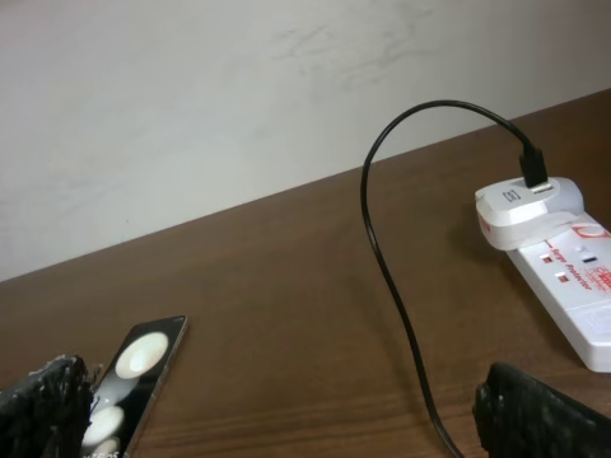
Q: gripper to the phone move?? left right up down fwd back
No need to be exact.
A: left 15 cm, down 22 cm, forward 22 cm
